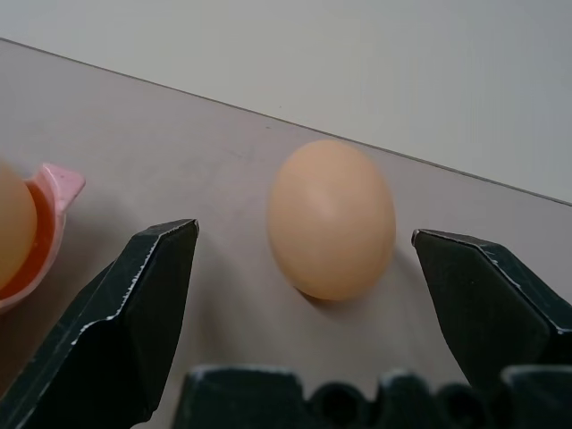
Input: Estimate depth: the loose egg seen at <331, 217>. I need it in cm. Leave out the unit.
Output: 9.6
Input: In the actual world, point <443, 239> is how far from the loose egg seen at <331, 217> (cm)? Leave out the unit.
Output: 2.9
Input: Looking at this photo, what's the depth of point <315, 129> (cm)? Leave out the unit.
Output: 15.6
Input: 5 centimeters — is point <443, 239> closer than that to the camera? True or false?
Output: False
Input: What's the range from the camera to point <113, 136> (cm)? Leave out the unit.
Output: 13.5
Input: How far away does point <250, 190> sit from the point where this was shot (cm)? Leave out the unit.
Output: 13.0
